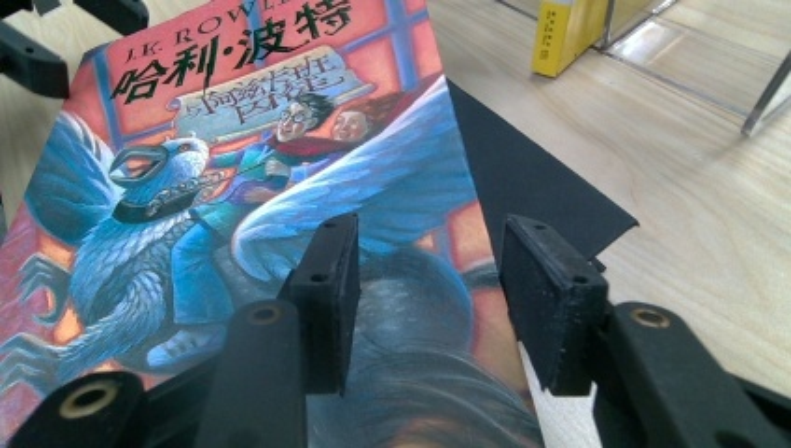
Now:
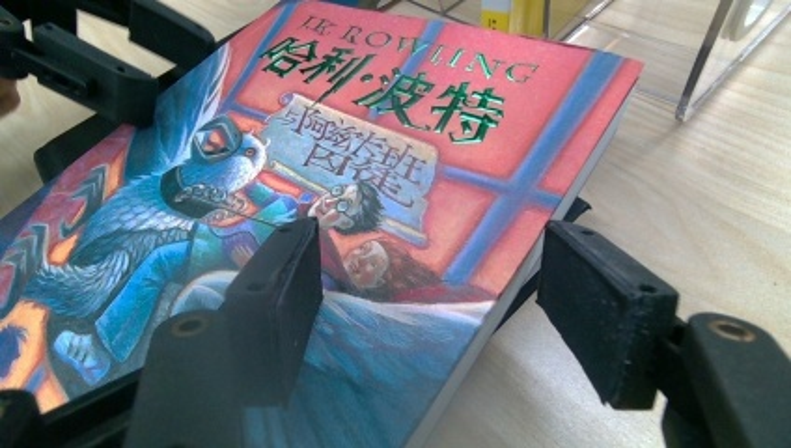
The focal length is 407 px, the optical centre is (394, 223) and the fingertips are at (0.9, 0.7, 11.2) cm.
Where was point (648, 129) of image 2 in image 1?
[707, 141]
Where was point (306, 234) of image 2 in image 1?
[351, 228]
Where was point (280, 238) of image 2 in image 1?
[328, 233]
